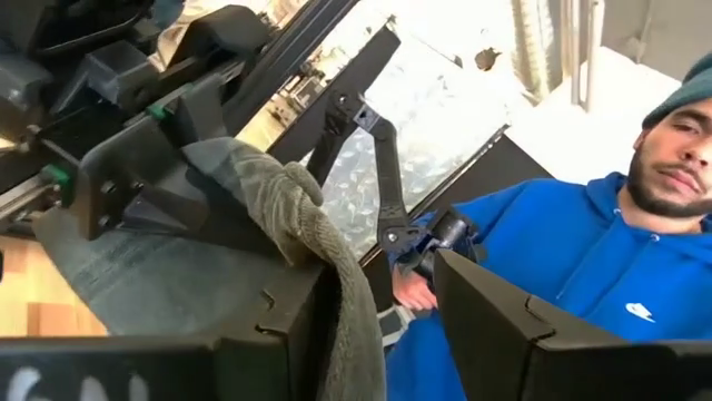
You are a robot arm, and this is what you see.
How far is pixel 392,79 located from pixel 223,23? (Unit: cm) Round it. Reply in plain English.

Measured point to point, pixel 392,79 and pixel 223,23 are 239 centimetres apart.

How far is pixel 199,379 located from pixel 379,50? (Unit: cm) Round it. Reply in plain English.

Measured point to point, pixel 199,379 and pixel 379,50 are 259 centimetres apart.

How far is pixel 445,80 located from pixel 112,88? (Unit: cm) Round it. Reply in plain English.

Measured point to point, pixel 445,80 and pixel 112,88 are 242 centimetres apart.

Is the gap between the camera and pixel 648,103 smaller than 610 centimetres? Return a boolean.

True

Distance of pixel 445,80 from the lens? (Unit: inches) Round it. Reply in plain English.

The distance between the lens and pixel 445,80 is 92 inches.

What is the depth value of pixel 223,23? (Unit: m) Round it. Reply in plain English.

Pixel 223,23 lies at roughly 0.18 metres from the camera.

